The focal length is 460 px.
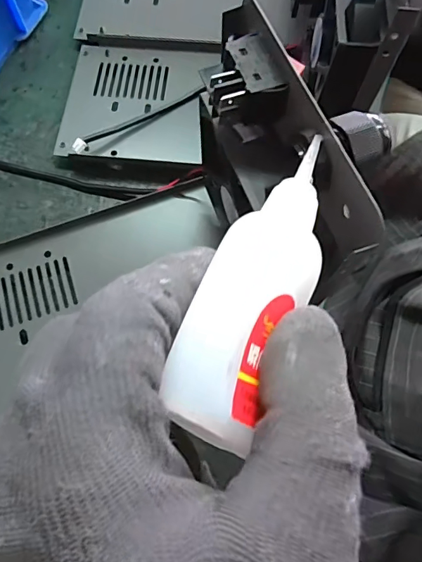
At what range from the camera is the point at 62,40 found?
14.38 inches

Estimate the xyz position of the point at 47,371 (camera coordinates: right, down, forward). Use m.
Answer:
(-0.040, 0.020, 0.111)

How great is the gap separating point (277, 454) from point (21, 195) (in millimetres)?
290

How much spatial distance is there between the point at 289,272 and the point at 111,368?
59mm

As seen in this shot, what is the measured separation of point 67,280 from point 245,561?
234mm

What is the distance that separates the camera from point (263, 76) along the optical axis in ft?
0.546

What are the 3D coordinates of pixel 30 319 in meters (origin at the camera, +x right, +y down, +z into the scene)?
(-0.117, 0.021, 0.290)

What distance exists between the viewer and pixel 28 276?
297 mm

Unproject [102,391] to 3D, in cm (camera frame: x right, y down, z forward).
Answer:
(-2.3, 2.1, 9.6)

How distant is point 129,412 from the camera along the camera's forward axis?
9.6cm

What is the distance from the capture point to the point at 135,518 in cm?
9.1

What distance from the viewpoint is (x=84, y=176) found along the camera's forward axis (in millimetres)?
329

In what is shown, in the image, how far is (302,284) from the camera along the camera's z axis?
0.133m

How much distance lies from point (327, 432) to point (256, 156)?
0.411 feet

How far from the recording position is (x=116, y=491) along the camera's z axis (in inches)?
3.57

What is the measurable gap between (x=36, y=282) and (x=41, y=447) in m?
0.222

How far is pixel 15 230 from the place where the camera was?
318mm
